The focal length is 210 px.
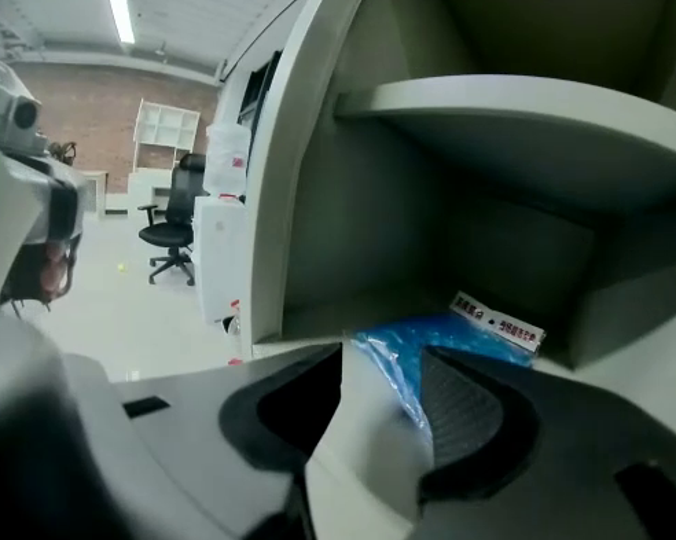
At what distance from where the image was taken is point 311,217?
0.183 metres

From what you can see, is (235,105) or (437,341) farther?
(235,105)

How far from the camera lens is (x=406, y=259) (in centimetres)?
32.6

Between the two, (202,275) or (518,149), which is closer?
(518,149)

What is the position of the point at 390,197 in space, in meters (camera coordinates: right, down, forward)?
(0.063, -0.089, 0.238)

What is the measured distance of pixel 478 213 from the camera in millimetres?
361

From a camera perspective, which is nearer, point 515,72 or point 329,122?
point 329,122

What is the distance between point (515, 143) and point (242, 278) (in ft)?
0.734

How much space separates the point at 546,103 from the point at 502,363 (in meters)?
0.115

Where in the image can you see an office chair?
(171,230)

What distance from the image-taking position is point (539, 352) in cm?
19.0

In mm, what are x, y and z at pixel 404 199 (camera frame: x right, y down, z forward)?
(88, -94, 259)

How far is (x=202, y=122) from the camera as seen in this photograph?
2979 millimetres

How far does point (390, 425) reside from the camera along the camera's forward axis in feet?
0.388

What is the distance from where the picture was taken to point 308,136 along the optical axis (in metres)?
0.118

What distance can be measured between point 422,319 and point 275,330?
0.511 ft

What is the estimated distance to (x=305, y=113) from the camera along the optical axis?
0.110m

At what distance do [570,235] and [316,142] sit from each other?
1.451 feet

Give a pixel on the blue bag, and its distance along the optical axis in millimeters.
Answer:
(451, 337), 195 millimeters
